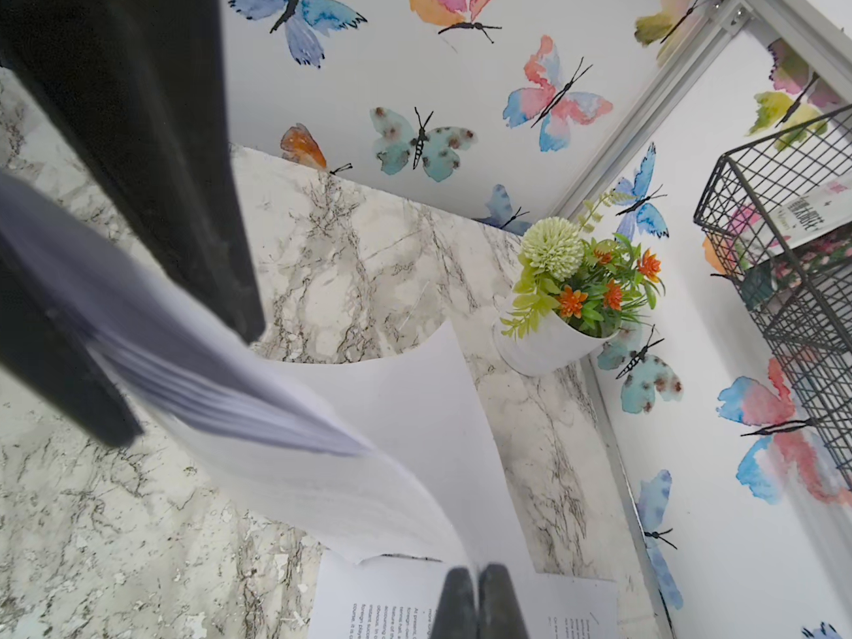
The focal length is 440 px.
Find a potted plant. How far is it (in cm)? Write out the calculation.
Position in the image: (586, 285)
Endpoints: (528, 229), (602, 343)
Span in the image = √((602 − 528)² + (343 − 229)²) = 136 px
Physical span ≈ 13.8 cm
Distance from the camera = focal length × physical span ÷ span in the image = 440 × 13.8 ÷ 136 = 44.6 cm
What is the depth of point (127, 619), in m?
0.279
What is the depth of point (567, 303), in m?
0.447
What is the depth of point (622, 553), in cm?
48.5
